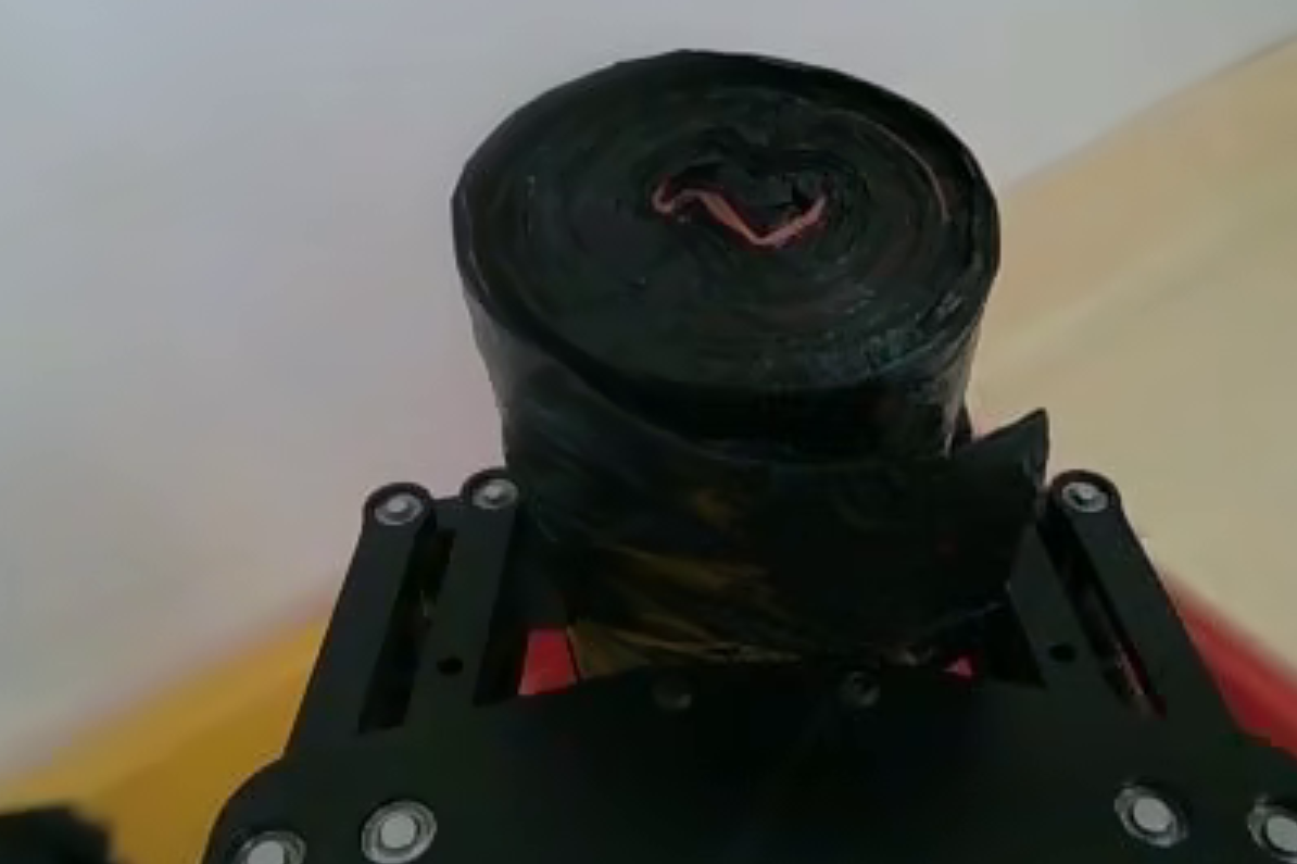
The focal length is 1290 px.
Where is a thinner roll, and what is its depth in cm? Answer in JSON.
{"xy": [731, 259], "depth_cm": 13.1}
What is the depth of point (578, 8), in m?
0.35
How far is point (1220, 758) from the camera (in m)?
0.11
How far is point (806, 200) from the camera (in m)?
0.14
